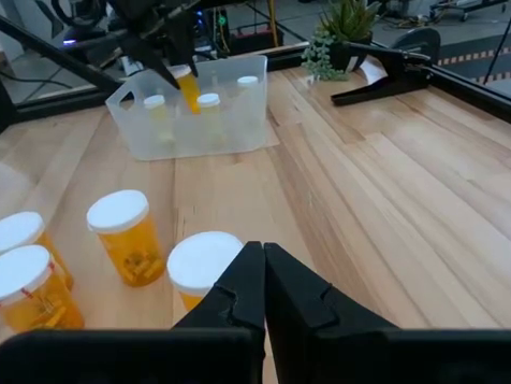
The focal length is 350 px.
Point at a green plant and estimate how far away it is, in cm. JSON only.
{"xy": [348, 20], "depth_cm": 56.4}
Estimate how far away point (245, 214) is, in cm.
33.5
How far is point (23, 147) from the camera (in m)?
0.564
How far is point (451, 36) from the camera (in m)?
3.584
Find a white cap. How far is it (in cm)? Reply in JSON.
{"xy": [200, 258], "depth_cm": 19.8}
